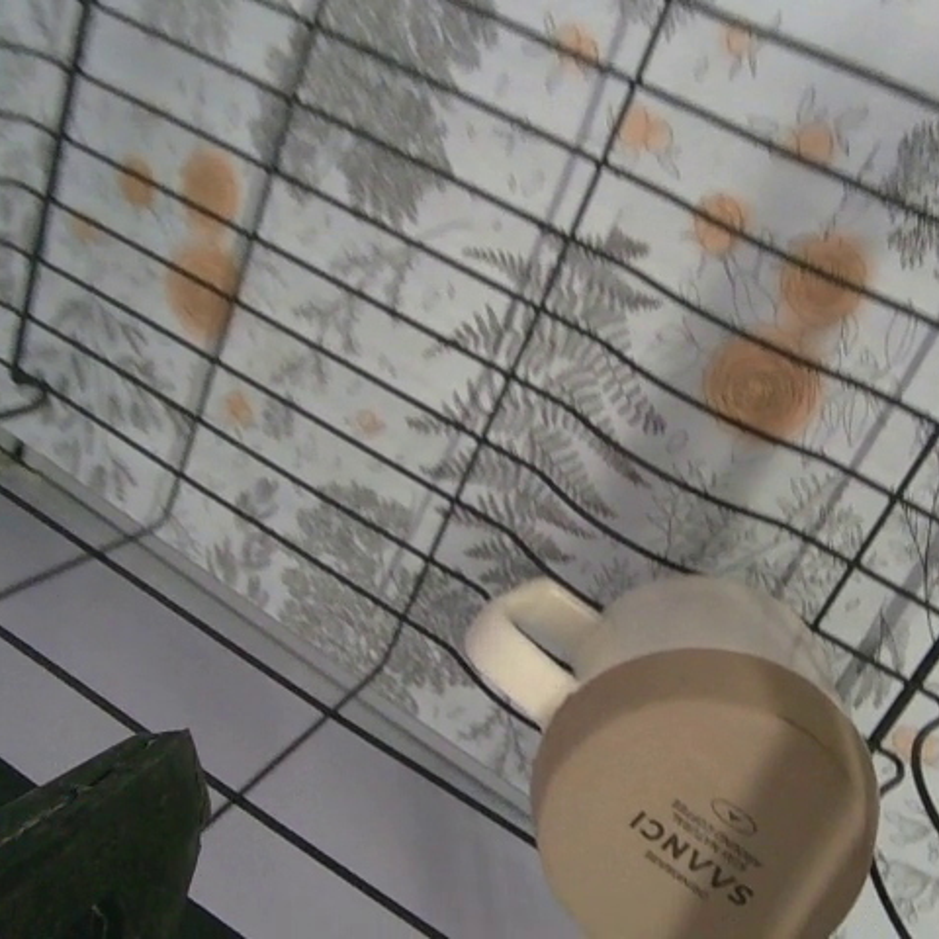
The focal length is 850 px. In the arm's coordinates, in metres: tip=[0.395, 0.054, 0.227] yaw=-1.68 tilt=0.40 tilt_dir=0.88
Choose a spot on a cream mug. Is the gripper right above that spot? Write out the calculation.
Cream mug: pixel (703, 763)
Spot straight below the gripper: (801, 436)
Gap right in the picture ≈ -0.009 m
Gap up in the picture ≈ -0.063 m
Picture right, in the arm's axes = (cos(yaw), sin(yaw)) = (cos(-1.68), sin(-1.68)) = (-0.109, -0.994)
Picture up, in the arm's axes = (-sin(yaw), cos(yaw)) = (0.994, -0.109)
Move = gap right * picture right + gap up * picture up = -0.009 * (-0.109, -0.994) + (-0.063) * (0.994, -0.109) = (-0.062, 0.016) m
Target = tip + move = (0.395, 0.054) + (-0.062, 0.016) = (0.333, 0.070) m
Length of the move = sqrt((-0.062)^2 + 0.016^2) = 0.064 m
Lined up (within 0.02 m)? 0.064 >= 0.02, so no
